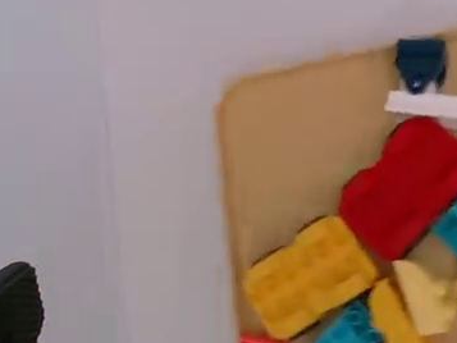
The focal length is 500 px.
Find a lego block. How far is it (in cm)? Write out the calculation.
Position in the image: (311, 278)
Edges: (288, 246), (330, 310)
Apparent size = √((330 − 288)² + (310 − 246)²) = 77 px
Physical size ≈ 5.3 cm
Depth = focal length × physical size ÷ apparent size = 500 × 5.3 ÷ 77 = 34.4 cm
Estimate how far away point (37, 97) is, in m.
0.430
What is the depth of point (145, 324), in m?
0.451
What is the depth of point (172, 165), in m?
0.461
